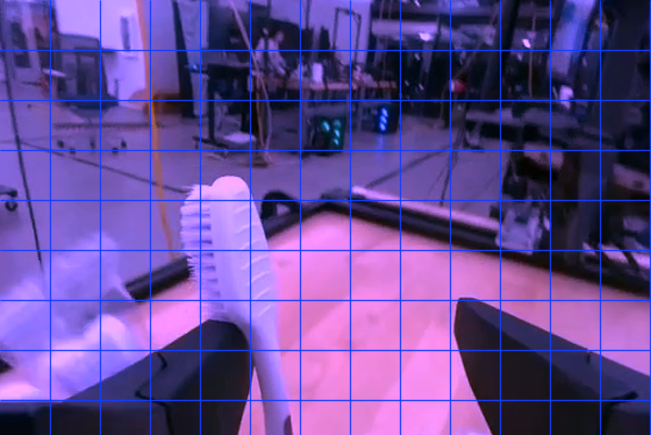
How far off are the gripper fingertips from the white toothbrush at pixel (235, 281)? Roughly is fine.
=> 35mm
